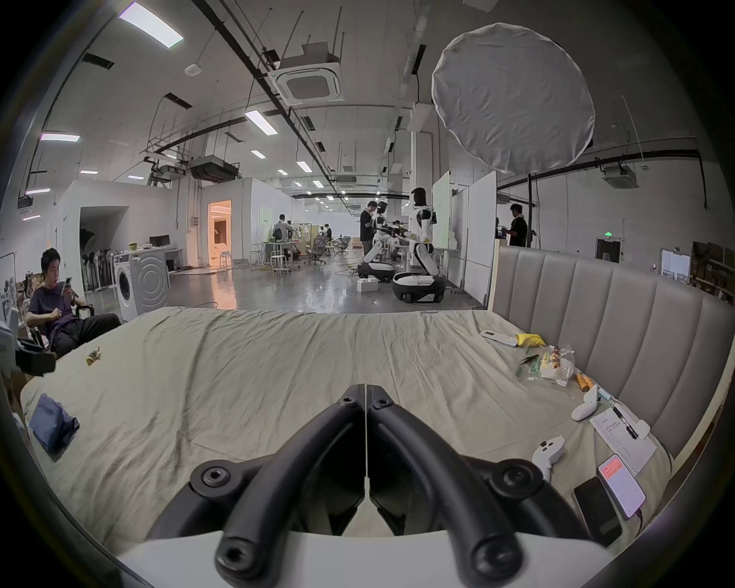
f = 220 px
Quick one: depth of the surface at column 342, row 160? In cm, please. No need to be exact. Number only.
696

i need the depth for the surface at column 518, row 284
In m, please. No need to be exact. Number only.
0.80

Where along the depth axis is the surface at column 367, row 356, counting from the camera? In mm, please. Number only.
632

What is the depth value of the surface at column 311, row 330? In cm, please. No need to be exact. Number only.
80

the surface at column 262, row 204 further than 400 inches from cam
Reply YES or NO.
NO

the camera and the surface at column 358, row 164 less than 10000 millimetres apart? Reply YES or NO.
YES

